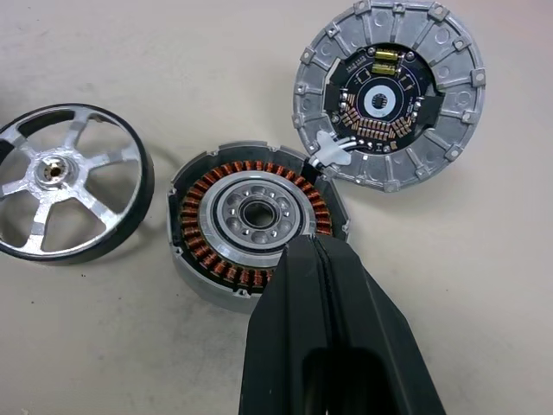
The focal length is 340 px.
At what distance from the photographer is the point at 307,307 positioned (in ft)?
0.208

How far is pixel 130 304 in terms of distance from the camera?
164 mm

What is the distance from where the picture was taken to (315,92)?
0.596ft

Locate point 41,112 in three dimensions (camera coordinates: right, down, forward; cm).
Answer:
(-11.3, -4.6, 16.7)

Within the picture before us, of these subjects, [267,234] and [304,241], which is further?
[267,234]

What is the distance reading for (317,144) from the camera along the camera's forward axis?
0.189 meters

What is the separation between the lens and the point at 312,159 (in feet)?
0.629

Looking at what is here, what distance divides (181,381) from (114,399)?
1.07 inches

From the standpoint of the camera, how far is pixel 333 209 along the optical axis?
184 mm

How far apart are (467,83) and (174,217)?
5.85 inches

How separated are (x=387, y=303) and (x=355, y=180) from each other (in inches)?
4.79

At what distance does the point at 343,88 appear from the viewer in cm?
17.9

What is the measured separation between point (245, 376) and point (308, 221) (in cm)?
12.3

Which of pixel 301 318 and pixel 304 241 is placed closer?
pixel 301 318

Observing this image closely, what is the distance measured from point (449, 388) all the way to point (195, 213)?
0.487 ft

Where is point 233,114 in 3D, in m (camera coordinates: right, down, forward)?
(-0.027, -0.067, 0.246)

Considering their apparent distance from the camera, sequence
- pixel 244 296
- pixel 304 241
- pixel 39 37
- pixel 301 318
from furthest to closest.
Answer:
pixel 39 37 > pixel 244 296 > pixel 304 241 > pixel 301 318

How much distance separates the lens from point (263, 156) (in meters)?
0.199

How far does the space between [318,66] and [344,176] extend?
60 mm

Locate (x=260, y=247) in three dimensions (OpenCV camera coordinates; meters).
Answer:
(-0.005, 0.019, 0.164)

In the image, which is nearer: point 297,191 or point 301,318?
point 301,318

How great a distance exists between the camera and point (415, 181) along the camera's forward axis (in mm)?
172

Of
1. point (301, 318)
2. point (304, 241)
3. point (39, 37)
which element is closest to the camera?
point (301, 318)
